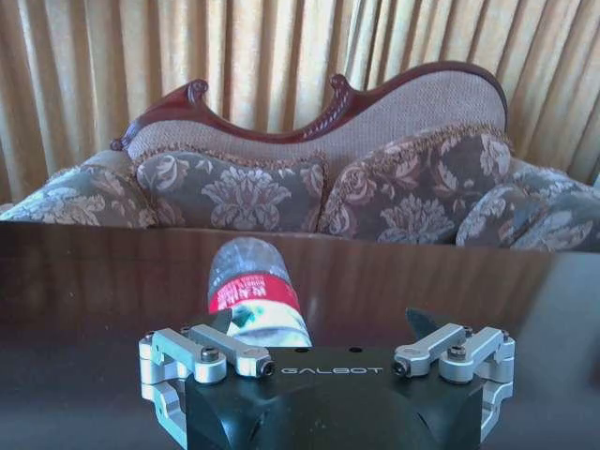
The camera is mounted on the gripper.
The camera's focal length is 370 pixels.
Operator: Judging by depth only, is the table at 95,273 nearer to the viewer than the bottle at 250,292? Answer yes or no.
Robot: no
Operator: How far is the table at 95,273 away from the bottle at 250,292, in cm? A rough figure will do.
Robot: Straight line: 19 cm.
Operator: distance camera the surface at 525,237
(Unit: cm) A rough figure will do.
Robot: Looks like 113 cm.
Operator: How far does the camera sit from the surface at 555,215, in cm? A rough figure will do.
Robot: I'd estimate 108 cm.
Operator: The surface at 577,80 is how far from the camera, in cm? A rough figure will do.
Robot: Maybe 219 cm.
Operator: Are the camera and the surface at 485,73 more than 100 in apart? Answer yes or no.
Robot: no
